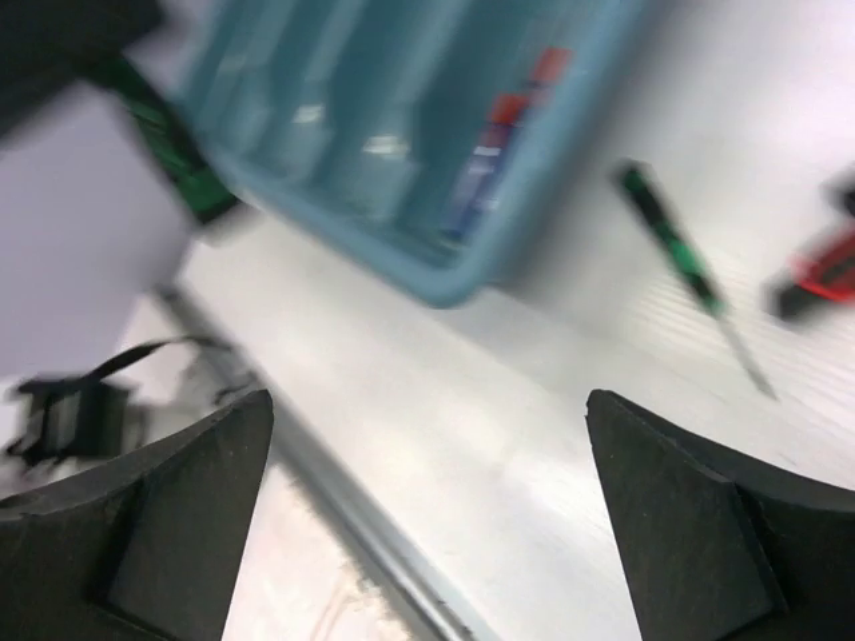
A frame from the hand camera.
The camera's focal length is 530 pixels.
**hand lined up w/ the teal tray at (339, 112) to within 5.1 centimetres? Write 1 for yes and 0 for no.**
0

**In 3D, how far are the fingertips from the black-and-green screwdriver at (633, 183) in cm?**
21.8 centimetres.

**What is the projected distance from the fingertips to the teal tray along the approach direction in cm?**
33.9 centimetres.

